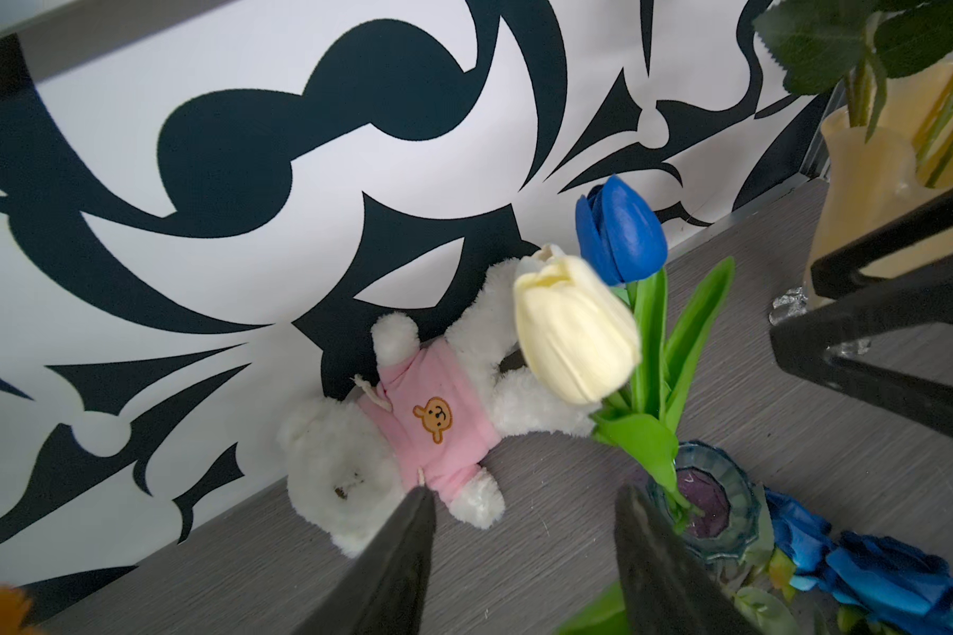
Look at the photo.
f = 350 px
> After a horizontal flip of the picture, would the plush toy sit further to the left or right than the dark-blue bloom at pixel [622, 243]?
right
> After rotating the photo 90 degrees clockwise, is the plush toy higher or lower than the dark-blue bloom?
higher
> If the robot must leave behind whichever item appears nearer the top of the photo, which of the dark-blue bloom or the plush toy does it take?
the plush toy
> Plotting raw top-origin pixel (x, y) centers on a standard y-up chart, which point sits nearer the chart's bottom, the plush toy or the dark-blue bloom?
the dark-blue bloom
